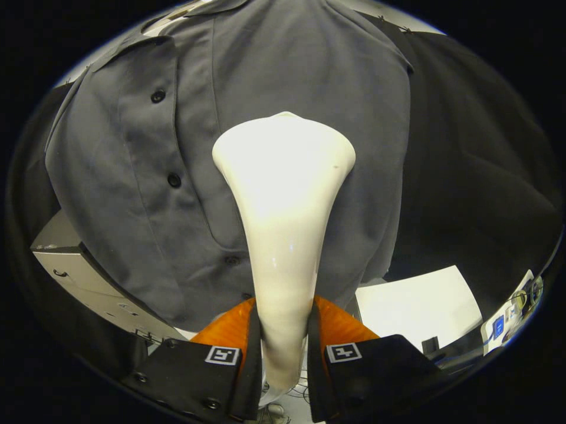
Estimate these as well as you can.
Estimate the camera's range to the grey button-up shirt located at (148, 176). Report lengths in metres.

approximately 0.158 metres

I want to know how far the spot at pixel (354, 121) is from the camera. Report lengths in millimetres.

approximately 141 millimetres

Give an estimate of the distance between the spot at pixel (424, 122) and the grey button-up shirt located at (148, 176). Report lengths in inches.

approximately 44.7 inches

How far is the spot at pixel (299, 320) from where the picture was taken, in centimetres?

approximately 10.0 centimetres

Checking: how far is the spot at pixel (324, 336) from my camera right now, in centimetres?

approximately 7.6 centimetres

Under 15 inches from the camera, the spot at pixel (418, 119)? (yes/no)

no

